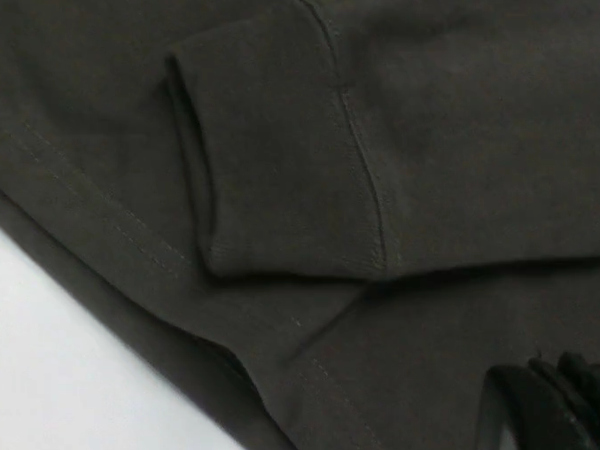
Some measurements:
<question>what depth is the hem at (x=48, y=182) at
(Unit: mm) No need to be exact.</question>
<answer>approx. 261 millimetres</answer>
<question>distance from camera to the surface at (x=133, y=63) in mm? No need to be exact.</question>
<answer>approx. 275 millimetres</answer>
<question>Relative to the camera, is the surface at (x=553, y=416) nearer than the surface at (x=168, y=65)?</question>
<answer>yes</answer>
